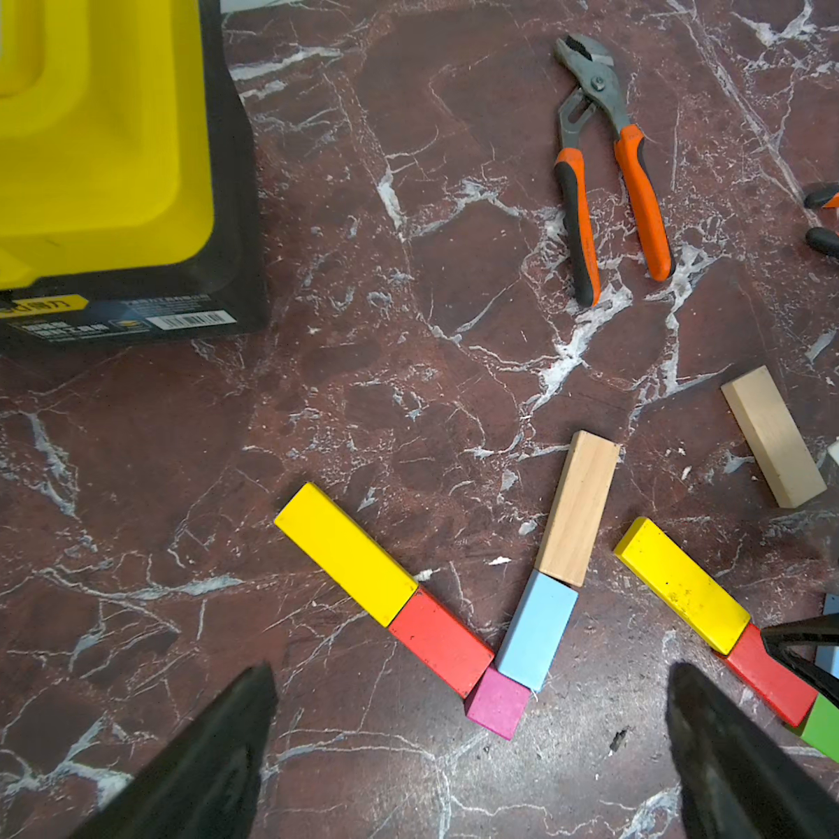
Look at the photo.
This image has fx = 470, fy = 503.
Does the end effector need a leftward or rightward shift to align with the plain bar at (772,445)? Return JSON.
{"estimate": "right"}

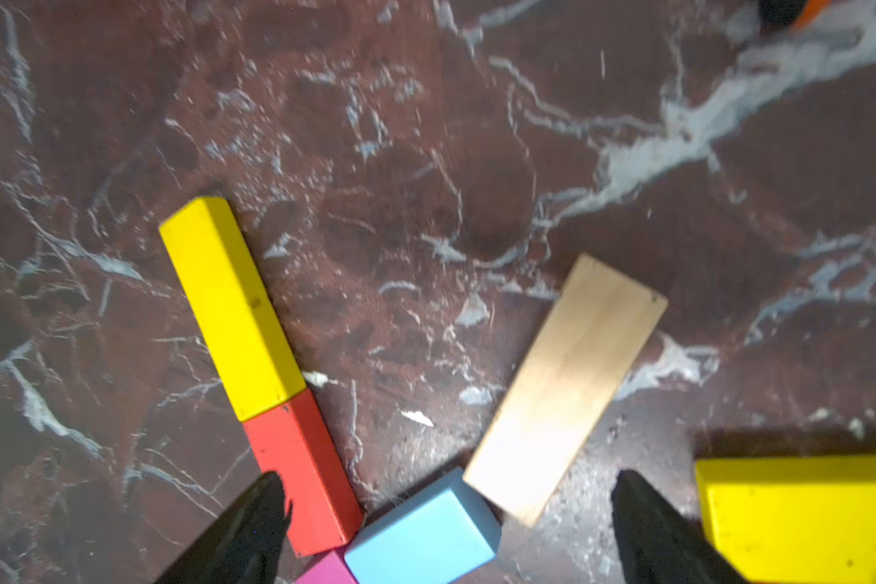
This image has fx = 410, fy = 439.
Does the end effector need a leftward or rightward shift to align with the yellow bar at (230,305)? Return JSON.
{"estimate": "left"}

